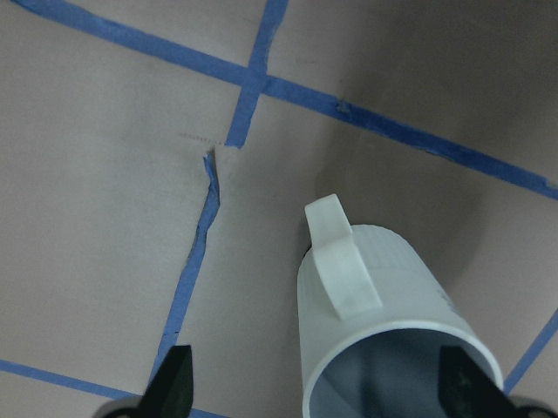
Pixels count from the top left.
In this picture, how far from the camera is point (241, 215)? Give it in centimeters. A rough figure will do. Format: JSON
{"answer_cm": 21}
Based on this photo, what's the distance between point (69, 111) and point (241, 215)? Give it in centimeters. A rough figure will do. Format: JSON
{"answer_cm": 10}
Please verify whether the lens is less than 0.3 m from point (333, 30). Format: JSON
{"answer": true}
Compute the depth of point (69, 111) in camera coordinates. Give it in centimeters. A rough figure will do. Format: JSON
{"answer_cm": 19}
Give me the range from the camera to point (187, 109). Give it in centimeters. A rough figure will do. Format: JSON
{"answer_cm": 19}
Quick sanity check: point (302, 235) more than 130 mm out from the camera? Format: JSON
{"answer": true}
